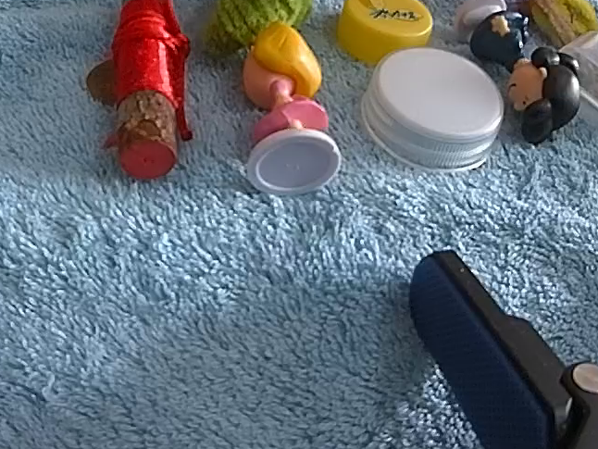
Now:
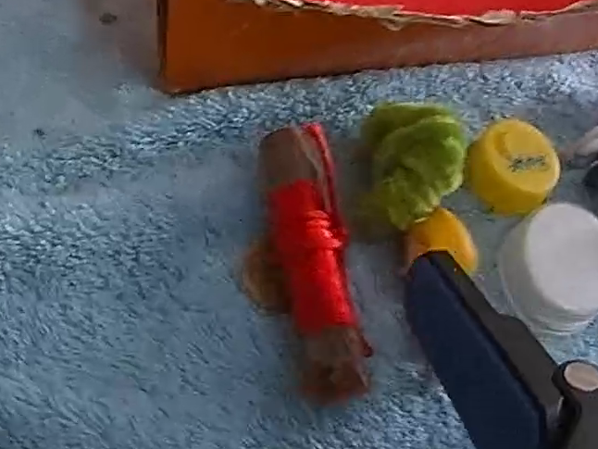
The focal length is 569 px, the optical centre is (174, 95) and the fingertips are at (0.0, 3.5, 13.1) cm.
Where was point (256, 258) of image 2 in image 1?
[103, 65]
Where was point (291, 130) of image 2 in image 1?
out of view
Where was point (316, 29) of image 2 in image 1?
out of view
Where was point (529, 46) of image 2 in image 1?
out of view
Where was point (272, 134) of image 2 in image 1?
out of view
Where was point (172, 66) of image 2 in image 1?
out of view
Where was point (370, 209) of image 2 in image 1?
[214, 30]
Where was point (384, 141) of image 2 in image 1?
out of view
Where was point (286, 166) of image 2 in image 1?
out of view
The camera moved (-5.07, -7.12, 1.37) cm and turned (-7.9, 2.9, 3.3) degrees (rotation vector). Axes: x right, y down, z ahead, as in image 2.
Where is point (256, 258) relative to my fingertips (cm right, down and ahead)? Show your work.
Match in image 1: (103, 65)
Lens distortion: small
Without the rotation = (103, 65) rotated by (7.9, -2.9, -3.3) degrees = (68, -10)
Parallax in y = -10 - 258 = -268 px
Pixels from centre = -10 - 95 = -105 px
Depth = (focal length * move down - pixels from centre * move ahead) / parallax = (569 * (-7.12) - (-105) * 1.37) / (-268) = (-4051.28 - (-143.85)) / (-268) = -3907.43 / (-268) = 14.6 cm
Right of the camera: about 2.2 cm
Down from the camera: about 4.3 cm
Offset = (right, down, depth) - fingertips = (2.2, 4.3, 14.6) - (0.0, 3.5, 13.1) = (2.2, 0.8, 1.5) cm
Is that point where the fingertips would close? maybe
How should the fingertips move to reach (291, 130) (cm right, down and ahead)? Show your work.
Match in image 1: out of view, so can't triangulate
Depth: about 15.0 cm
Right of the camera = (x - centre x) * depth / focal length = (291 - 174) * 15.0 / 569 = 3.1 cm
Down from the camera = (y - centre y) * depth / focal length = (130 - 95) * 15.0 / 569 = 0.9 cm
Offset = (right, down, depth) - fingertips = (3.1, 0.9, 15.0) - (0.0, 3.5, 13.1) = (3.1, -2.6, 1.9) cm
Is that point where the fingertips would close? no
